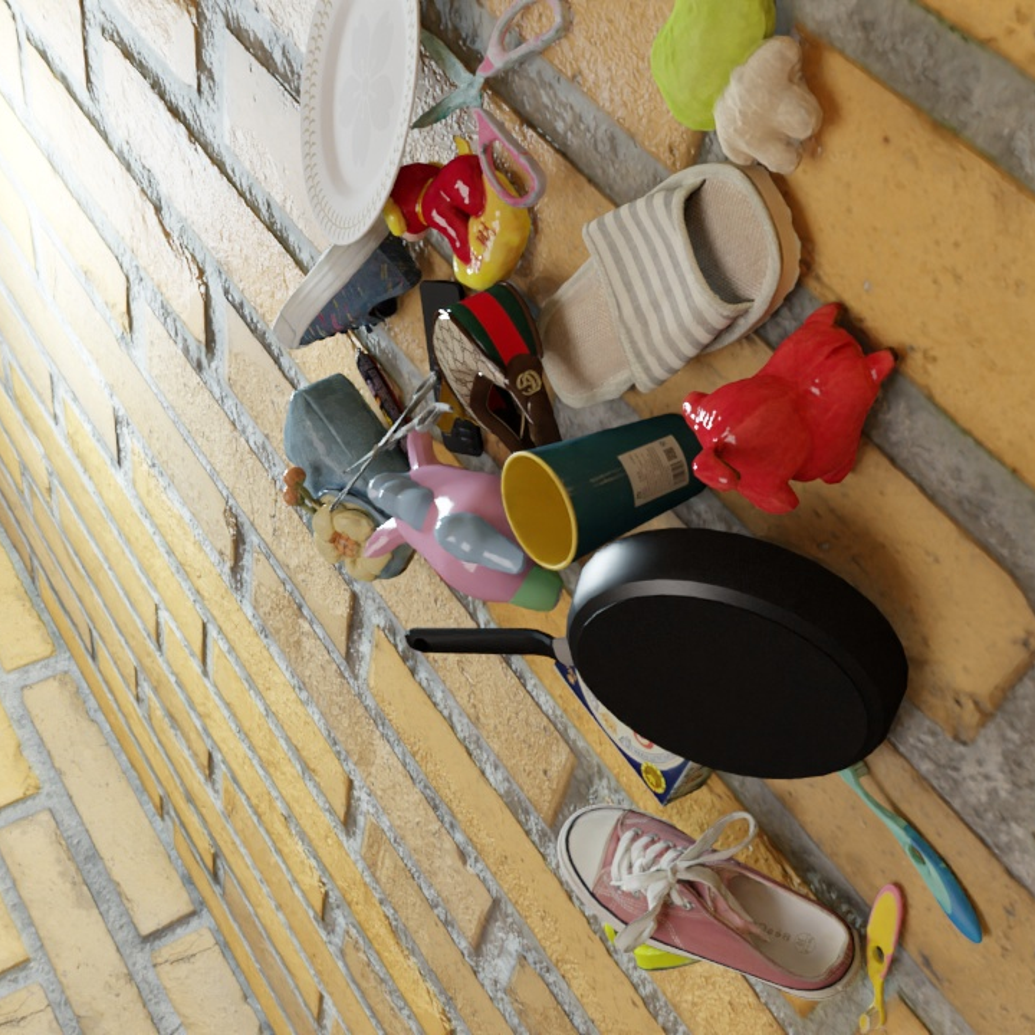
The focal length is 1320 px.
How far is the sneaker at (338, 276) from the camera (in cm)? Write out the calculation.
Edge pixels: (278, 340), (404, 243)
Physical size across the view ≈ 13.9 cm
Size in the image = √((404 − 278)² + (340 − 243)²) = 159 px
Depth = focal length × physical size ÷ size in the image = 1320 × 13.9 ÷ 159 = 115.4 cm
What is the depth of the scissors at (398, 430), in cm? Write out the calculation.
Edge pixels: (438, 379), (335, 500)
Physical size across the view ≈ 12.4 cm
Size in the image = √((438 − 335)² + (500 − 379)²) = 159 px
Depth = focal length × physical size ÷ size in the image = 1320 × 12.4 ÷ 159 = 102.9 cm
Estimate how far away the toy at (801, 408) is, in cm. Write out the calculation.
Edge pixels: (700, 480), (892, 353)
Physical size across the view ≈ 12.3 cm
Size in the image = √((892 − 700)² + (480 − 353)²) = 230 px
Depth = focal length × physical size ÷ size in the image = 1320 × 12.3 ÷ 230 = 70.6 cm
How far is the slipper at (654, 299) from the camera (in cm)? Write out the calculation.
Edge pixels: (544, 349), (790, 211)
Physical size across the view ≈ 17.7 cm
Size in the image = √((790 − 544)² + (349 − 211)²) = 282 px
Depth = focal length × physical size ÷ size in the image = 1320 × 17.7 ÷ 282 = 82.9 cm
